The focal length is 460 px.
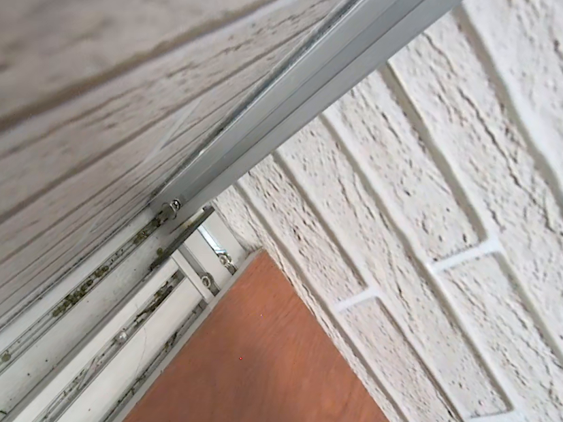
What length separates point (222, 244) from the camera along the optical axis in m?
0.388

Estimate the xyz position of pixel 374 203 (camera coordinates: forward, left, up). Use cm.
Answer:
(34.6, -6.4, 0.1)

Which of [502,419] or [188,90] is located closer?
[188,90]

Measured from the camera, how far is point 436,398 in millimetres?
402

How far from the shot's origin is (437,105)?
11.95 inches

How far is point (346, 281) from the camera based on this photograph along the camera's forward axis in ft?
1.259

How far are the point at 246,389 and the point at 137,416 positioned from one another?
9.2 cm

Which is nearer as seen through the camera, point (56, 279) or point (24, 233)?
point (24, 233)

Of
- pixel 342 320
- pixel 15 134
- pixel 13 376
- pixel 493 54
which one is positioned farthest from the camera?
pixel 342 320

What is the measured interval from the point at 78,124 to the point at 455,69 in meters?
0.242

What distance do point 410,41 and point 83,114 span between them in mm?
215

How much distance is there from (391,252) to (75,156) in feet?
0.902

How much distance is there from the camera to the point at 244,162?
0.326 meters

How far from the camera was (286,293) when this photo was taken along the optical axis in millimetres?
397

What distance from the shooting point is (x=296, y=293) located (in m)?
0.406

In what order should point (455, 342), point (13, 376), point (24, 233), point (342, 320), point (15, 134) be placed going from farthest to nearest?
point (342, 320)
point (455, 342)
point (13, 376)
point (24, 233)
point (15, 134)

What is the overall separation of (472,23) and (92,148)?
8.99 inches

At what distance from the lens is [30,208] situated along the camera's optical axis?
0.127 m

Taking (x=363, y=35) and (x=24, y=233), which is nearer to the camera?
(x=24, y=233)

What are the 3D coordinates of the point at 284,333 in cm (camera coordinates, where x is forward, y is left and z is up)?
(37.6, -0.1, -9.7)

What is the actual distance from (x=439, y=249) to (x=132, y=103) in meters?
0.270

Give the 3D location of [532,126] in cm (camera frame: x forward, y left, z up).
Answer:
(29.0, -13.7, 4.0)

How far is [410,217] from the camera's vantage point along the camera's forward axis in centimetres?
34.0
